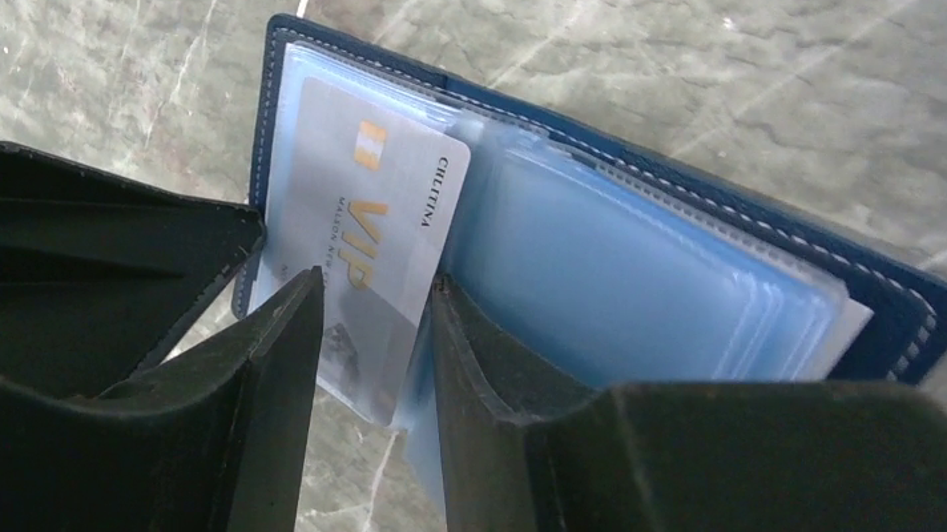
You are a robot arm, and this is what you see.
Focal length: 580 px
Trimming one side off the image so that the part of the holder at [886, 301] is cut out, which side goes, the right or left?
right
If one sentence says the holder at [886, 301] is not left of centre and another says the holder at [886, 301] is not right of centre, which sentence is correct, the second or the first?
the first
